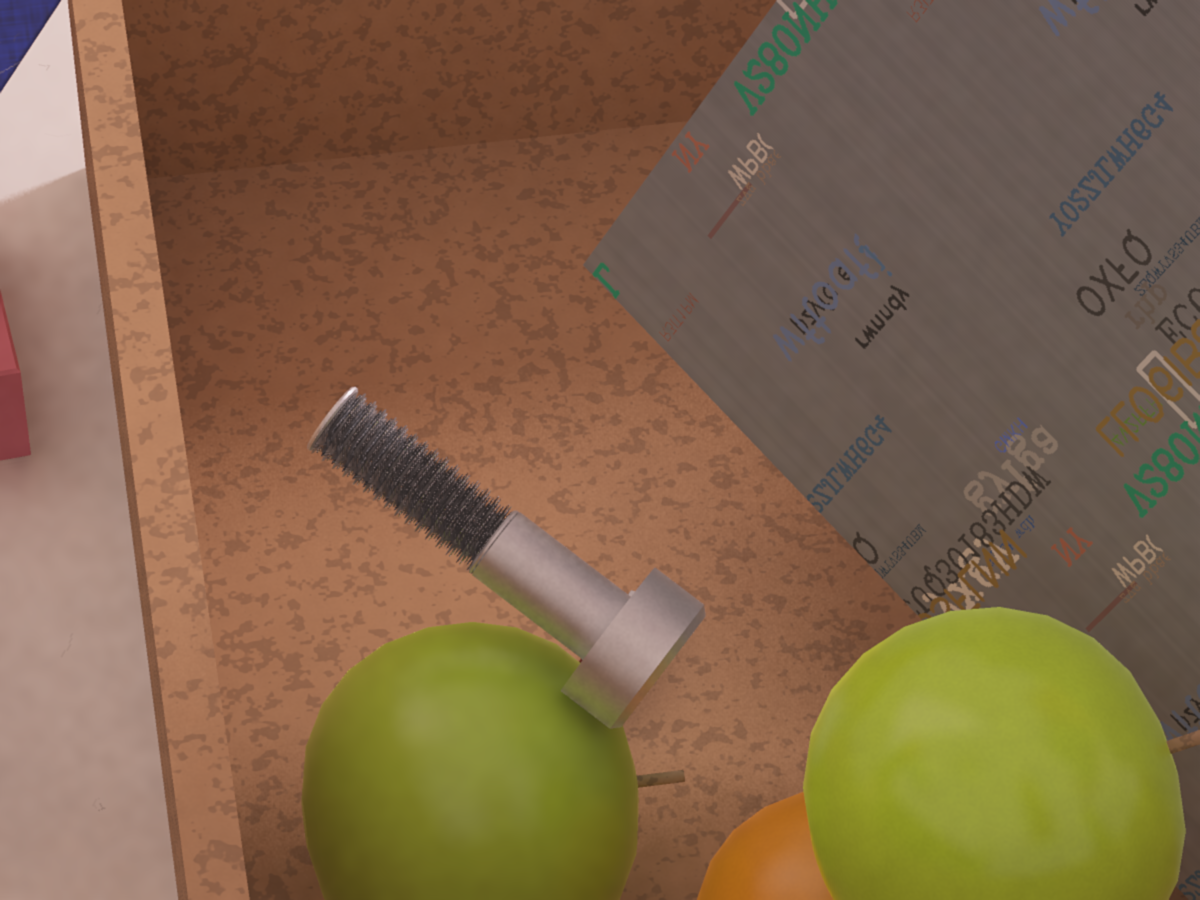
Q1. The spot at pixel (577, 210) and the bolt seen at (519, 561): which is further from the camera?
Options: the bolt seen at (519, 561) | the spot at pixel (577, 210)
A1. the spot at pixel (577, 210)

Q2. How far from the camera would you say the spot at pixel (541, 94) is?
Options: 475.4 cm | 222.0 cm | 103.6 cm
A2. 103.6 cm

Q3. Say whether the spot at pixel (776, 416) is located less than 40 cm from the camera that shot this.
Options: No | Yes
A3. No

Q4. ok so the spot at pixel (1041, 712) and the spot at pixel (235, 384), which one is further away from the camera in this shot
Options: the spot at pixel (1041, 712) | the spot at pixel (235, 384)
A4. the spot at pixel (235, 384)

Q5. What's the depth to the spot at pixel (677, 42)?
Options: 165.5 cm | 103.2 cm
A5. 103.2 cm

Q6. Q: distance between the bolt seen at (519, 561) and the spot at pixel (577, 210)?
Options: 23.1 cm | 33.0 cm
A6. 23.1 cm

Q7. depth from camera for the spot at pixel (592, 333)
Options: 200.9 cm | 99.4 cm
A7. 99.4 cm

